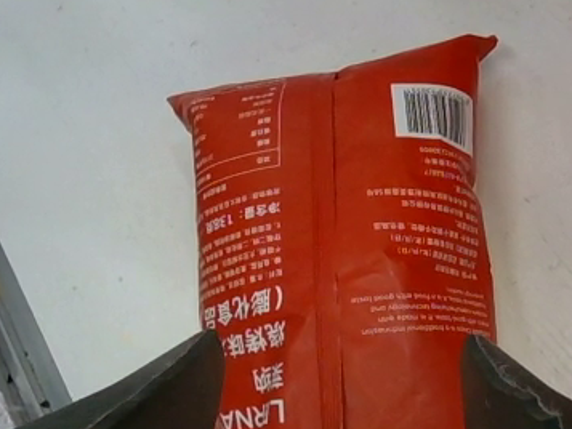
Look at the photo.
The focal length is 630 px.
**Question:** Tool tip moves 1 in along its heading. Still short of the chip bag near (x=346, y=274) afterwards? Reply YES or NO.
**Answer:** YES

